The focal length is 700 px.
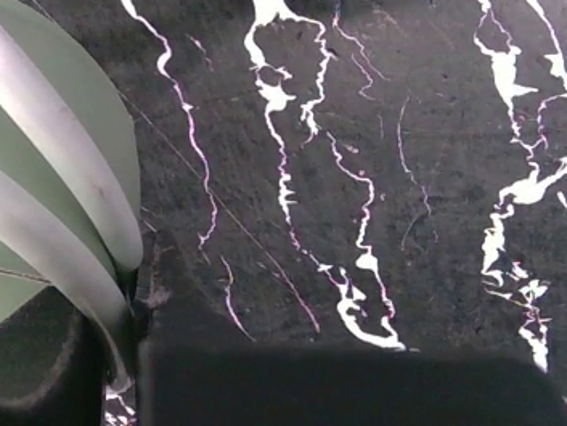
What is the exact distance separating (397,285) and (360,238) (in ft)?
0.077

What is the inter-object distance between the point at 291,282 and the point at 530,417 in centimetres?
22.7

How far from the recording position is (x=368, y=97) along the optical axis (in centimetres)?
21.4

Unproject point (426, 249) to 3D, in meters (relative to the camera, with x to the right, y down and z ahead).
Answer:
(0.046, 0.012, 0.244)

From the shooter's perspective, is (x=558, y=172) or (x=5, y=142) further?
(x=558, y=172)

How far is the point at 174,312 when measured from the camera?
95mm

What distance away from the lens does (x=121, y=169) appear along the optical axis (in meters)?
0.122

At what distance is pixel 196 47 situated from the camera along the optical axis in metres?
0.211

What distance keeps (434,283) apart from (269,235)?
5.8 centimetres

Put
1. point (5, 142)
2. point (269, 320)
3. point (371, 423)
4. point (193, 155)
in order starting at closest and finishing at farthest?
1. point (371, 423)
2. point (5, 142)
3. point (193, 155)
4. point (269, 320)

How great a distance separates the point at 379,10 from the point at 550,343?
135 mm

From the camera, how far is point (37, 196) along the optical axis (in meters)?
0.098

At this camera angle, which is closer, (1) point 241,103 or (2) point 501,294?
(1) point 241,103

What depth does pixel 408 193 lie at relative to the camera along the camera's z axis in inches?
9.13

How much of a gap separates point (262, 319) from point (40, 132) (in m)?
0.189

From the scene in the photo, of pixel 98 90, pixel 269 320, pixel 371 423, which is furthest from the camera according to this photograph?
pixel 269 320

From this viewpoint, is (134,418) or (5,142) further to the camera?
(5,142)

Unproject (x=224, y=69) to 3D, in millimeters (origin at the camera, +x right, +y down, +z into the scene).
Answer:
(-19, -44, 214)

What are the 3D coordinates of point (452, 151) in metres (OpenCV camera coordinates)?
(0.050, -0.019, 0.221)

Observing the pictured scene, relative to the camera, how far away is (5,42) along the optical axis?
9.0 centimetres

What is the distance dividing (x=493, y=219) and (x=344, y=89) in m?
0.064

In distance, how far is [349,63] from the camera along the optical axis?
0.682 feet

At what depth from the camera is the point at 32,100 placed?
94 mm
